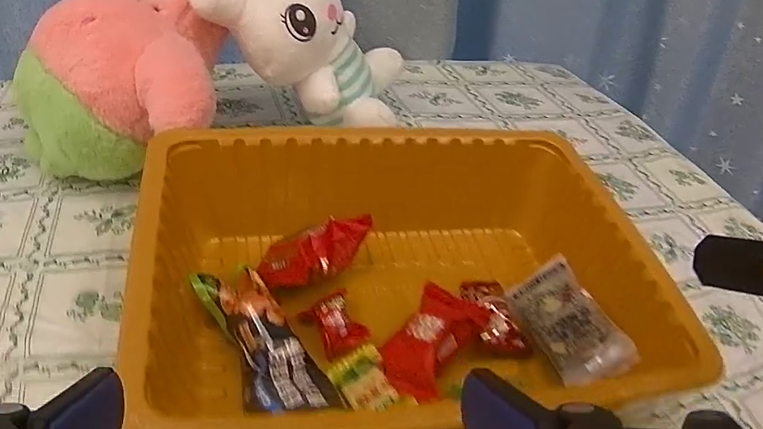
<question>Do you think the large red packet is too wide for the gripper fingers if they open to 6cm? (Y/N)</question>
<answer>N</answer>
<question>Which way does the white rabbit plush need to move relative to the camera to reach the dark wrapper, farther or closer?</question>
<answer>closer</answer>
<question>Which way, left or right, should the orange tray near [413, 171] be dragged across the image to reach the dark wrapper?</question>
<answer>left</answer>
<question>On the screen, to get to the white rabbit plush, which vertical direction does the large red packet need to take?</question>
<answer>up</answer>
